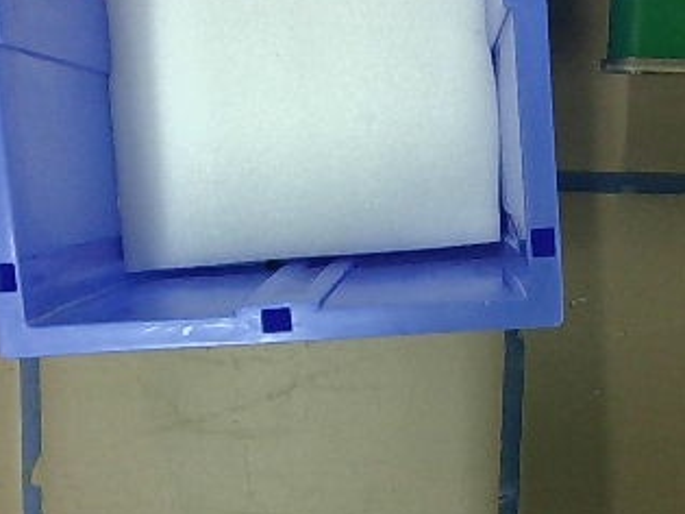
What distance separates point [68, 53] from the camera? Report lengths in inches. Format: JSON
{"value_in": 16.4}
What distance separates point [301, 160] from the camera? Report lengths in inches. Format: JSON
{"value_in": 17.8}
What distance separates point [114, 371] from the camera? Report lengths in inches. Format: JSON
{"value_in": 20.2}
